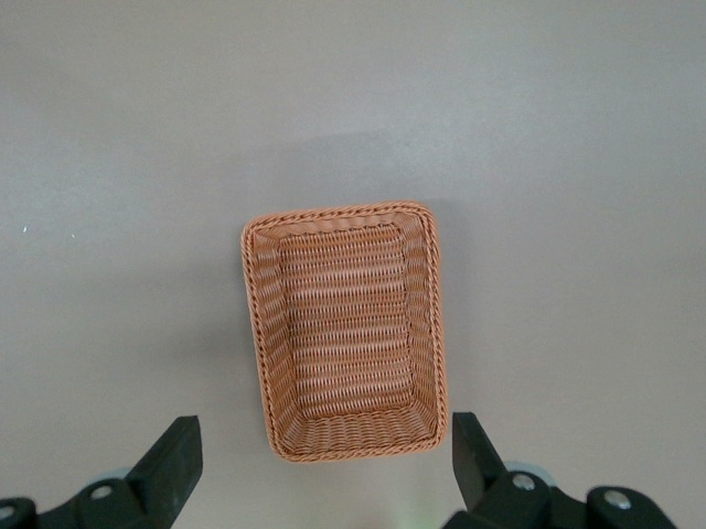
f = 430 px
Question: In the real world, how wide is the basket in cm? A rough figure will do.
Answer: Around 24 cm.

